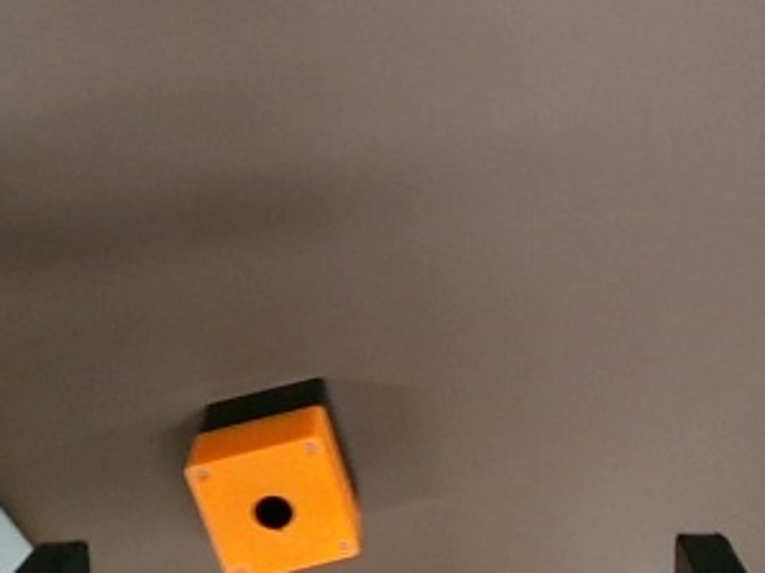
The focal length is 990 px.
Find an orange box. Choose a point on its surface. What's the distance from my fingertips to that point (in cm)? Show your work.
Where the fingertips would meet: pixel (385, 553), depth ≈ 16.4 cm
Orange box: pixel (267, 469), depth ≈ 51.6 cm
Forward = object depth - fingertip depth = 51.6 - 16.4 = 35.2 cm
Right of the fingertips ≈ -8.5 cm
Down from the fingertips ≈ 8.4 cm
Straight-line distance = sqrt(forward^2 + right^2 + down^2) = sqrt(35.2^2 + (-8.5)^2 + 8.4^2) = 37.2 cm
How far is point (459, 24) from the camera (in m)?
0.509
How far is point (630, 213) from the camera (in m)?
0.550
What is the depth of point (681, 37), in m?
0.519
